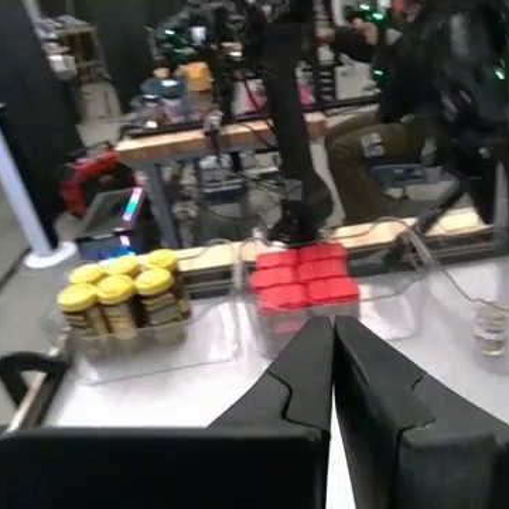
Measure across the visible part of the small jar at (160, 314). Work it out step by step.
True size ~ 11.1 cm
Opposite edges: (151, 268), (167, 344)
Size in the image = sqrt((167 - 151)**2 + (344 - 268)**2) = 78 px
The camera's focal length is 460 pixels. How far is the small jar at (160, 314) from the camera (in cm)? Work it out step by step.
Depth = focal length * true size / size in the image = 460 * 11.1 / 78 = 65.5 cm
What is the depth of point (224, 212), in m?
2.678
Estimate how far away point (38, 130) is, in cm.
290.1
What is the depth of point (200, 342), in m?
0.660
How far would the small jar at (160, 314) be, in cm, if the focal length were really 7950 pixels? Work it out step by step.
Depth = focal length * true size / size in the image = 7950 * 11.1 / 78 = 1131.3 cm
